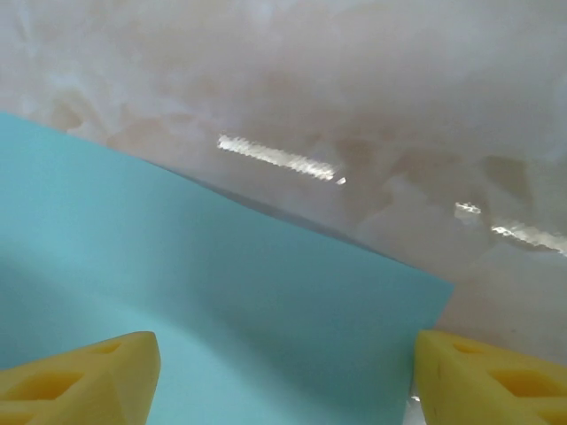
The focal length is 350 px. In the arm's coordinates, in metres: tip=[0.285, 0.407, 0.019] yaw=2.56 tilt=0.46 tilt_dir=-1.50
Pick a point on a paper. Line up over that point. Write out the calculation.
Paper: at (286, 325)
Where the gripper would land: (295, 333)
Error right in the image ~ -0.002 m
Error up in the image ~ 0.002 m
Image right, in the arm's axes = (cos(yaw), sin(yaw)) = (cos(2.56), sin(2.56)) = (-0.836, 0.549)
Image up, in the arm's axes = (-sin(yaw), cos(yaw)) = (-0.549, -0.836)
Move = error right * image right + error up * image up = -0.002 * (-0.836, 0.549) + 0.002 * (-0.549, -0.836) = (0.001, -0.003) m
Goal = tip + move = (0.285, 0.407) + (0.001, -0.003) = (0.286, 0.404) m
Distance to move = sqrt(0.001**2 + (-0.003)**2) = 0.003 m
Already lined up (within 0.02 m)? 0.003 < 0.02, so yes
